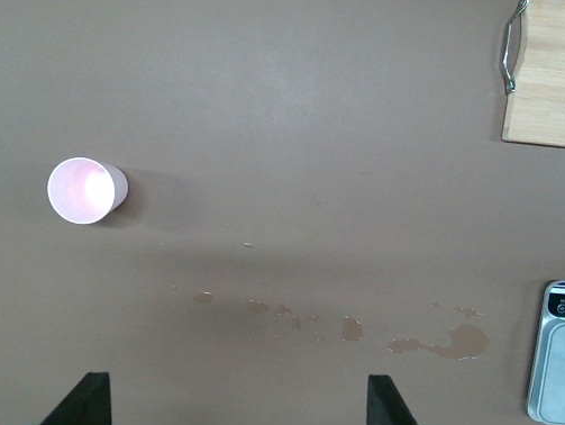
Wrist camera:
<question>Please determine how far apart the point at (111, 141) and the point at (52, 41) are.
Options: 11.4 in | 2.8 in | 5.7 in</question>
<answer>5.7 in</answer>
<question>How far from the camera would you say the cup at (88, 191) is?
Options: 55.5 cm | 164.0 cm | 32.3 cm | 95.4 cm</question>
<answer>55.5 cm</answer>
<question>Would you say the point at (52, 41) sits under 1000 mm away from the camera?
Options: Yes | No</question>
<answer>Yes</answer>
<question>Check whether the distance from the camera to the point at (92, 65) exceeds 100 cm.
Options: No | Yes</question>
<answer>No</answer>
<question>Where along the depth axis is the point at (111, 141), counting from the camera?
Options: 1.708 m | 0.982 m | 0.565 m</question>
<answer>0.565 m</answer>
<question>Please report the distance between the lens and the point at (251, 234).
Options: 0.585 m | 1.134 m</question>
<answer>0.585 m</answer>
